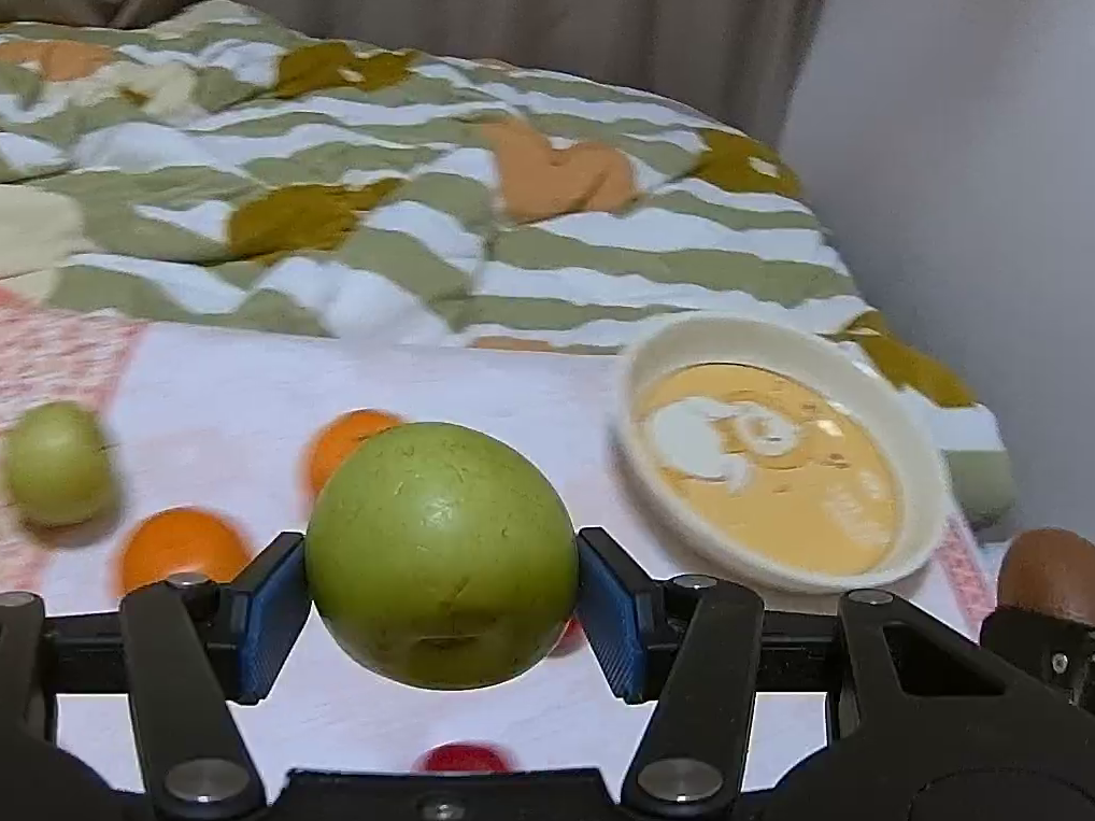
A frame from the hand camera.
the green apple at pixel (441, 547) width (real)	4.7 centimeters
